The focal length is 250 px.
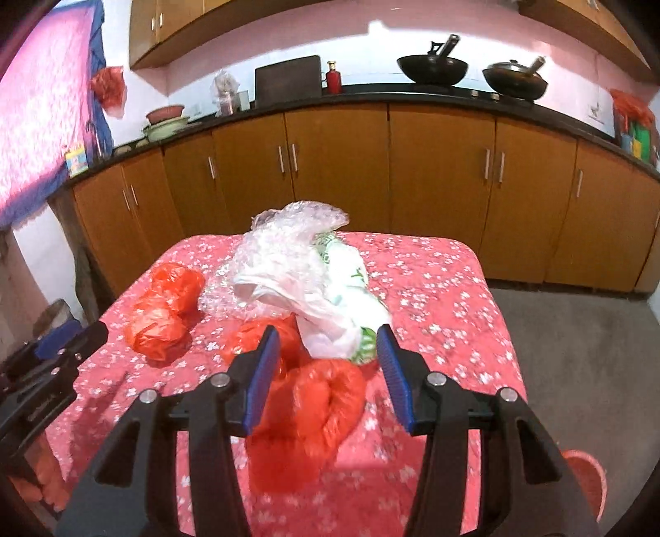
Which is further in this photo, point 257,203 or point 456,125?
point 257,203

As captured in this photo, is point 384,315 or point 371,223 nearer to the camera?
point 384,315

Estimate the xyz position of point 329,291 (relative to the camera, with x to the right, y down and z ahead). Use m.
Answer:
(0.001, 0.016, 0.178)

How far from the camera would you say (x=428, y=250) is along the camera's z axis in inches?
13.59

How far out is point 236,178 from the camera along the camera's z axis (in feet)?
3.339

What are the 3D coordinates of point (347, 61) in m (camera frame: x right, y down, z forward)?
(0.106, -1.135, 1.039)

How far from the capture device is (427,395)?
7.0 centimetres

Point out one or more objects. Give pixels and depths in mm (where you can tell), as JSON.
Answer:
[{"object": "red trash bin", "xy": [586, 483]}, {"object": "white plastic bag", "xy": [334, 314], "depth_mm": 159}]

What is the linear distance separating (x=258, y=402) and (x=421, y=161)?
2.906 ft

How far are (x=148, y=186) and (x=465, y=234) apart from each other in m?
1.484

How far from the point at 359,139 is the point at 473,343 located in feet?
2.585

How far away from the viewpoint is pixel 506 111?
22.14 inches

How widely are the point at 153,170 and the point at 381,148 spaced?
1.125 metres

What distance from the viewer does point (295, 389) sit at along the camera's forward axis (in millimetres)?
136

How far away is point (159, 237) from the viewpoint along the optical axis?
1.140m

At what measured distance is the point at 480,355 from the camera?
7.63 inches

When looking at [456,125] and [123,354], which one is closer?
[123,354]

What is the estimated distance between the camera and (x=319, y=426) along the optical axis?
4.96 inches
